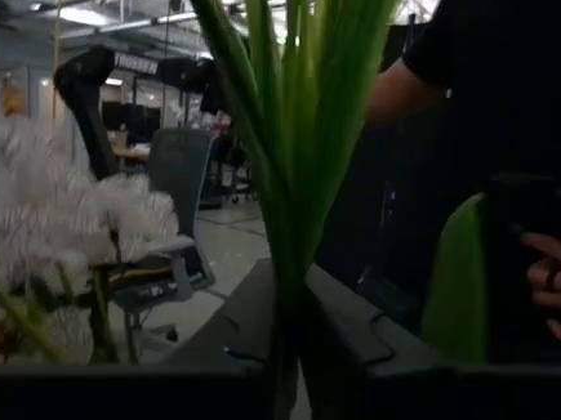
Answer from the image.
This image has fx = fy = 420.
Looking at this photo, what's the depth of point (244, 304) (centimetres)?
That's 7.8 cm.
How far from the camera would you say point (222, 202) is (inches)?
Looks like 236.3 in.
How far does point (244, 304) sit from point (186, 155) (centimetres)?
Around 188.2 cm, point to point.
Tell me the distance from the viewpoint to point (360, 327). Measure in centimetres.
It's roughly 7.1 cm from the lens.
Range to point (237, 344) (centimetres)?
Estimated at 6.4 cm.
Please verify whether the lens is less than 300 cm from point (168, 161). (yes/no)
Yes.
